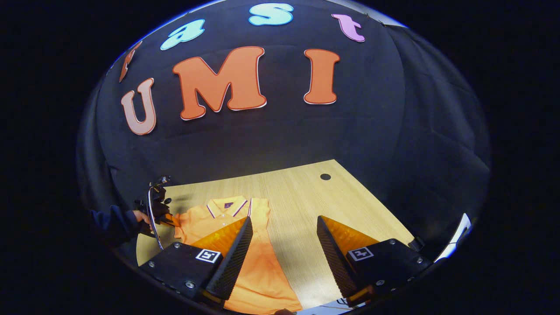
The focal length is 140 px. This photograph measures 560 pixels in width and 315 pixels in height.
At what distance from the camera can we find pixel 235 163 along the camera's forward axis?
654 millimetres

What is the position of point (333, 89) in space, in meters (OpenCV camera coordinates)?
(0.233, -0.358, 0.512)

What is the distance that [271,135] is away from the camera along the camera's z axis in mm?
607

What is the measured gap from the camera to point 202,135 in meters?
0.53

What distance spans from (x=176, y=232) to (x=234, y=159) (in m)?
0.47

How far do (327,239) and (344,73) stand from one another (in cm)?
68.5

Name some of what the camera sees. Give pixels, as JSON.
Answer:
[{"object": "shirt", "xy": [258, 267]}, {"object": "dark sleeve", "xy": [111, 224]}]

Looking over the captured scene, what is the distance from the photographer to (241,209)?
499 millimetres

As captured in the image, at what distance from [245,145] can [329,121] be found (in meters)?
0.42

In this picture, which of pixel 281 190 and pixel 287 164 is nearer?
pixel 281 190

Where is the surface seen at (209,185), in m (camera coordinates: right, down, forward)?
(-0.373, 0.144, 0.653)

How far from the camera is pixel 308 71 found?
44.3 cm

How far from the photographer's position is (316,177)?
65.6cm

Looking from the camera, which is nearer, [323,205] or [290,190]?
[323,205]

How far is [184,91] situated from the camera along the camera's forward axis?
38.5 cm

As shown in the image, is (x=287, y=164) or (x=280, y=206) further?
(x=287, y=164)

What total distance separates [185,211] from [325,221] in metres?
0.62

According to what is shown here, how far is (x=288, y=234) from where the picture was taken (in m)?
0.39
